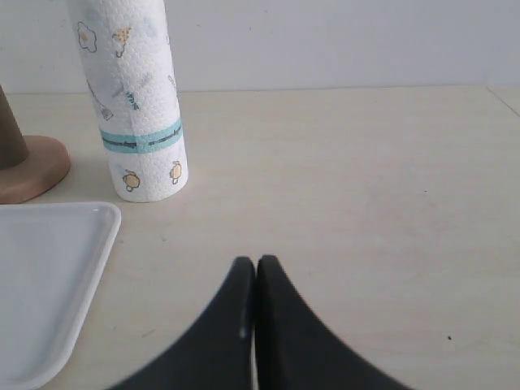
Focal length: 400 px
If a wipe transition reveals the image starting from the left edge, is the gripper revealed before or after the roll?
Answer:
After.
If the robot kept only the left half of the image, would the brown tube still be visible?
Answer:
Yes.
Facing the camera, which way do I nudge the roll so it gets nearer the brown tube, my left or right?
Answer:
Right.
